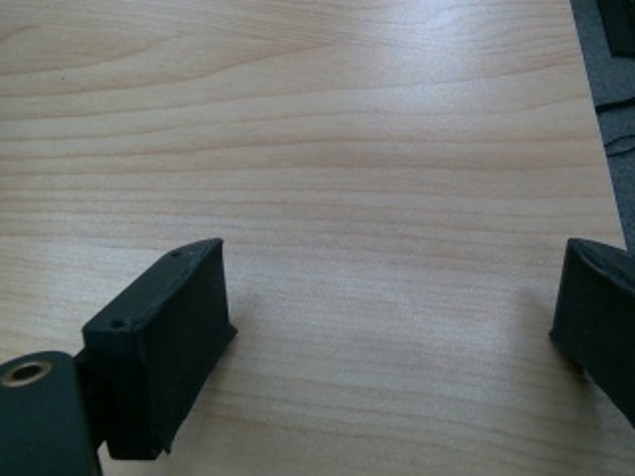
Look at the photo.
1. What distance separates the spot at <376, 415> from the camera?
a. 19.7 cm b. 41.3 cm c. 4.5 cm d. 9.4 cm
d.
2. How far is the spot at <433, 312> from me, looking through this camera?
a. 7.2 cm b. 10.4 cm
b.
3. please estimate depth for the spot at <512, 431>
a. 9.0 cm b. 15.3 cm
a.
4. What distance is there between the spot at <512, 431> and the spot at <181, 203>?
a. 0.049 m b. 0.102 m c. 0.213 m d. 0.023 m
b.
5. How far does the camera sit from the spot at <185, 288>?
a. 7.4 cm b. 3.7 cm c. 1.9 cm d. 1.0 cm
a.
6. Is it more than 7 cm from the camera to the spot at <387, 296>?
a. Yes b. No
a.
